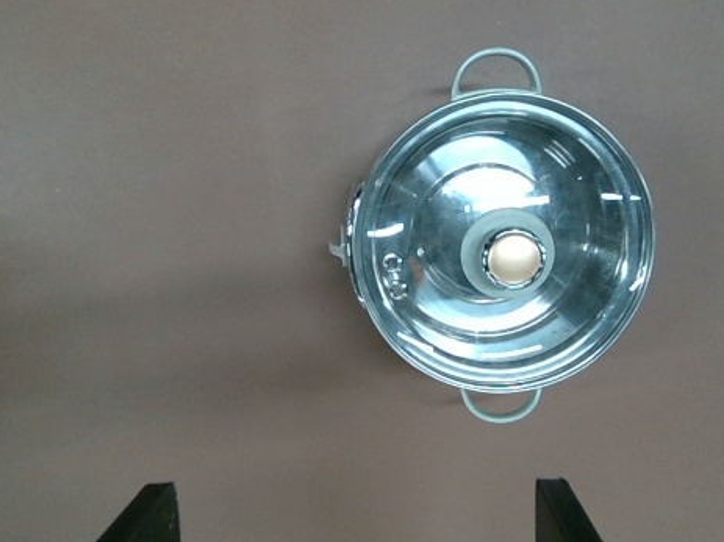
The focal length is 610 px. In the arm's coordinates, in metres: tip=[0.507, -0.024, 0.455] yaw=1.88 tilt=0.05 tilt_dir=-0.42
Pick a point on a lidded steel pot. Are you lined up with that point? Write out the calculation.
Lidded steel pot: pixel (508, 263)
Spot straight below the gripper: (393, 285)
Error right in the image: about 0.084 m
Error up in the image: about 0.023 m
Image right, in the arm's axes = (cos(yaw), sin(yaw)) = (cos(1.88), sin(1.88)) = (-0.304, 0.953)
Image up, in the arm's axes = (-sin(yaw), cos(yaw)) = (-0.953, -0.304)
Move = error right * image right + error up * image up = 0.084 * (-0.304, 0.953) + 0.023 * (-0.953, -0.304) = (-0.047, 0.073) m
Goal = tip + move = (0.507, -0.024) + (-0.047, 0.073) = (0.460, 0.049) m
Length of the move = sqrt((-0.047)^2 + 0.073^2) = 0.087 m
Lined up (within 0.02 m)? 0.087 >= 0.02, so no
